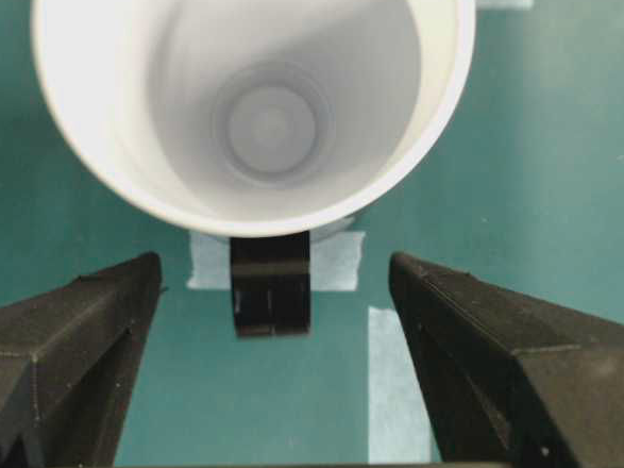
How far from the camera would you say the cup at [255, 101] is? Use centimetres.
roughly 20.7 centimetres

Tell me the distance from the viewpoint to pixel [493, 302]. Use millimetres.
roughly 107 millimetres

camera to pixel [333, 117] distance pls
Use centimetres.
roughly 19.5 centimetres

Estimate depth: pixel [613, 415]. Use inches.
roughly 2.9 inches

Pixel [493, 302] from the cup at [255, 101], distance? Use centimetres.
roughly 12.1 centimetres

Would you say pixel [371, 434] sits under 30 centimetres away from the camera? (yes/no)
yes

